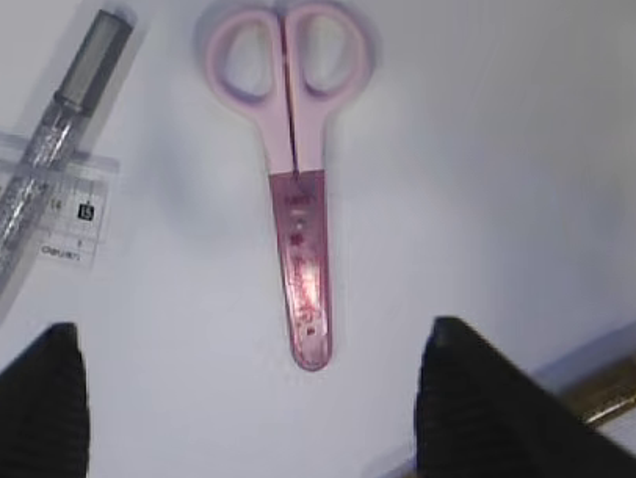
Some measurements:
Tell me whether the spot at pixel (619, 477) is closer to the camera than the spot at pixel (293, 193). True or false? True
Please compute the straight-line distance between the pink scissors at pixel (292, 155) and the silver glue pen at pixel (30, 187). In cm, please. 8.7 cm
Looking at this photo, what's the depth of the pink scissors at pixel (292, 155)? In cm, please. 25.3 cm
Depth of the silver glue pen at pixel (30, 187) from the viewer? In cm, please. 24.6 cm
